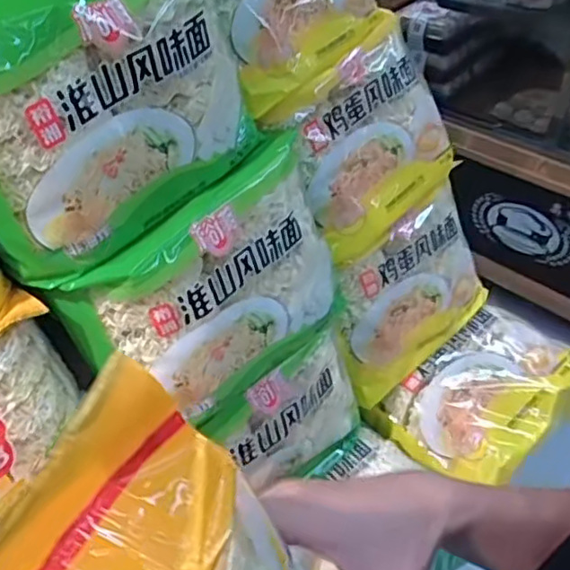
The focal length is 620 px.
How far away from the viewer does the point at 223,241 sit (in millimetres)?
437

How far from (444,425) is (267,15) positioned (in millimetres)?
427

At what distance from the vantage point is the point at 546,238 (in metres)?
1.734

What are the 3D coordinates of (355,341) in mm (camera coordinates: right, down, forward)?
(67, 55, 630)

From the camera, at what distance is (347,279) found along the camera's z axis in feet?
2.018

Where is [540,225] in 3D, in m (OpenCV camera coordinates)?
(0.674, -0.163, 1.722)

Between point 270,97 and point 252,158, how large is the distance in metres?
0.071

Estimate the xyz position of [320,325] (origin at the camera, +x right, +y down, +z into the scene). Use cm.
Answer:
(2.8, 3.3, 53.1)

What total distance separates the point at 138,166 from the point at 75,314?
0.378ft

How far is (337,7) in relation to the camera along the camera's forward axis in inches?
20.92

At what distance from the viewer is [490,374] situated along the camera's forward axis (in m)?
0.675

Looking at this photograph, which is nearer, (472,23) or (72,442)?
(72,442)

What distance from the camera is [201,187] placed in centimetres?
44.4

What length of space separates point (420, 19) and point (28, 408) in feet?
5.008

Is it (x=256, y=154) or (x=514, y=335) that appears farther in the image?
(x=514, y=335)

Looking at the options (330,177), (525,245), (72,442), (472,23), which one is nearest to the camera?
(72,442)

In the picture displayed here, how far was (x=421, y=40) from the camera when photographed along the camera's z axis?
1627 millimetres

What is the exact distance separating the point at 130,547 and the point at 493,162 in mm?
1647

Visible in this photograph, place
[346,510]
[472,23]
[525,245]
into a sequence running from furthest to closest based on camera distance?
[525,245]
[472,23]
[346,510]

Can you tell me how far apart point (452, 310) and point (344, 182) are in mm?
212

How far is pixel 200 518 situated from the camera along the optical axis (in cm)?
22.2

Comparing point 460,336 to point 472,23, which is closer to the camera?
point 460,336

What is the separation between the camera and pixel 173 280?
17.15 inches
